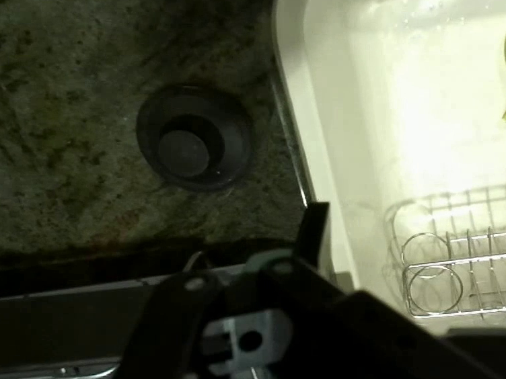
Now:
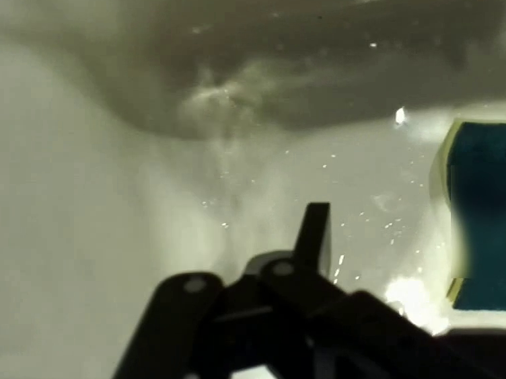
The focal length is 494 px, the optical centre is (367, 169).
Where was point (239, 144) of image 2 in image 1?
[392, 35]
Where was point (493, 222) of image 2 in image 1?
out of view
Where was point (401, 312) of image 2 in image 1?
[477, 126]
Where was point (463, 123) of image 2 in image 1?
out of view
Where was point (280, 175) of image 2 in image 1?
[415, 51]
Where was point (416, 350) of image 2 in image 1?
on the gripper
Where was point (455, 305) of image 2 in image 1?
out of view
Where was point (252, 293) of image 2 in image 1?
on the gripper
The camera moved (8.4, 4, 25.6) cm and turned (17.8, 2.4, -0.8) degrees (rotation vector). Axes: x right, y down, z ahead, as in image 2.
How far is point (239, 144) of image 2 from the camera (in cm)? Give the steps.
Same point in image 1: (392, 35)
Lens distortion: small
Without the rotation = (392, 35) rotated by (-17.8, -2.4, 0.8) degrees = (371, 192)
Shift in x = 371 - 239 = 132 px
Pixels from centre = 371 - 367 = 4 px
Depth = (focal length * move right - pixels from centre * move ahead) / shift = (494 * 8.4 - 4 * 25.6) / 132 = (4149.6 - 102.4) / 132 = 4047.2 / 132 = 30.7 cm
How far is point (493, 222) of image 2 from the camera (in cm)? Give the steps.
Same point in image 1: out of view, so can't triangulate
Depth by eye: about 31.2 cm
